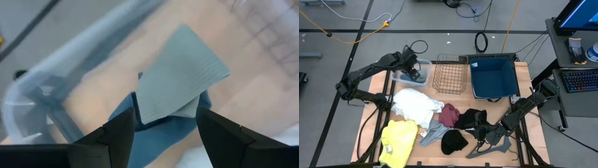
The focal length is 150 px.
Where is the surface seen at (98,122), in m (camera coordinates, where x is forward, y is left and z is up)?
(0.285, 0.099, -0.071)

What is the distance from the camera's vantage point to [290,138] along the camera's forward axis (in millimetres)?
200

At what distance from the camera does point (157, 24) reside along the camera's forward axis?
0.279 meters

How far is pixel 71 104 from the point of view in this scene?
0.977ft

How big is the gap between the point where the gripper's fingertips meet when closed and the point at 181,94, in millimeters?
67

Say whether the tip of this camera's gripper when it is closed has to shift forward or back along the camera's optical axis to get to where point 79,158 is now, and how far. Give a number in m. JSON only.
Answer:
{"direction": "back", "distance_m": 0.069}

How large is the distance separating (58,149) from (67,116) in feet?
0.973

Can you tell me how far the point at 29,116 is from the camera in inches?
5.46

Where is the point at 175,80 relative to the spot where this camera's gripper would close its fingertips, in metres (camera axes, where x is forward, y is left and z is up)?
(0.068, -0.019, 0.024)

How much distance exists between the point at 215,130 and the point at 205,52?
0.114 meters

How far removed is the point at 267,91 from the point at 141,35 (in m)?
0.232

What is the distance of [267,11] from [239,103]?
159 millimetres

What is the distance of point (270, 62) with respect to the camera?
0.241 meters

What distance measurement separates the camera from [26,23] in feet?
4.237

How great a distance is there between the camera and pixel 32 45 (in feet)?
4.143

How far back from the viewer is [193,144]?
25.1 cm

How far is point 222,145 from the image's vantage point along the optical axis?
73 mm

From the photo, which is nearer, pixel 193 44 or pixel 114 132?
pixel 114 132

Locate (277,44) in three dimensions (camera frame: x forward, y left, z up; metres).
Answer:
(0.241, -0.205, 0.067)

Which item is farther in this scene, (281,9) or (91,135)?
(281,9)

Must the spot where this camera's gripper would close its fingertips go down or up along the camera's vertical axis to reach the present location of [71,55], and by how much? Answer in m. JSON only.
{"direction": "up", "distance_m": 0.046}

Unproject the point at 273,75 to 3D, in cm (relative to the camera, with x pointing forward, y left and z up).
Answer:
(23.9, -19.6, 1.6)

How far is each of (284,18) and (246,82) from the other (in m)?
0.120

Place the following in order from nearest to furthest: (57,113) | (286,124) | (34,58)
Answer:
(286,124) < (57,113) < (34,58)

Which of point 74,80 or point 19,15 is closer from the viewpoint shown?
point 74,80

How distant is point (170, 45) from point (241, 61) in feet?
0.456

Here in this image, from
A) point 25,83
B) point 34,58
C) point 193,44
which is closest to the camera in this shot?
point 25,83
